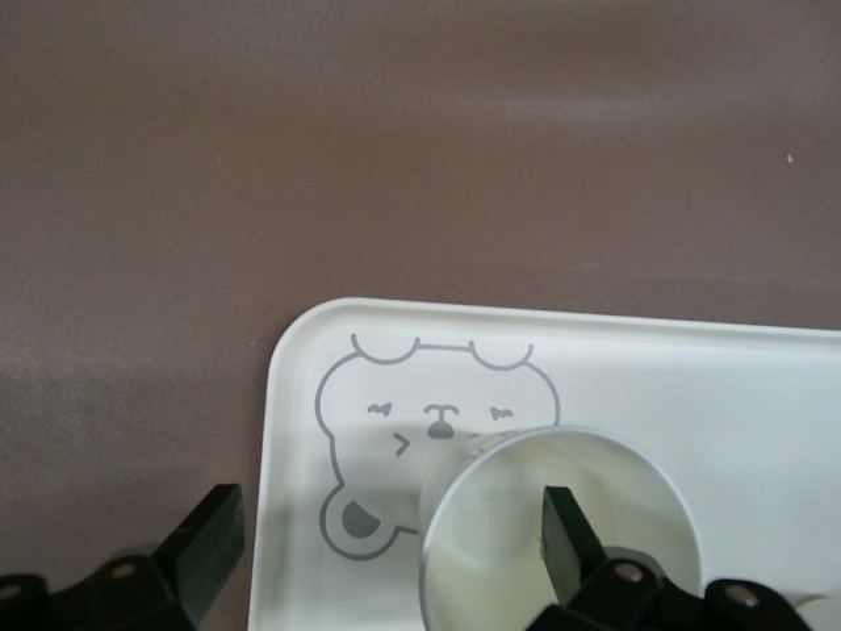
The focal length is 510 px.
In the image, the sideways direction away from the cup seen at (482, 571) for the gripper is left.
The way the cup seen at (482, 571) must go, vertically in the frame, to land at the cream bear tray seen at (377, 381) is up.
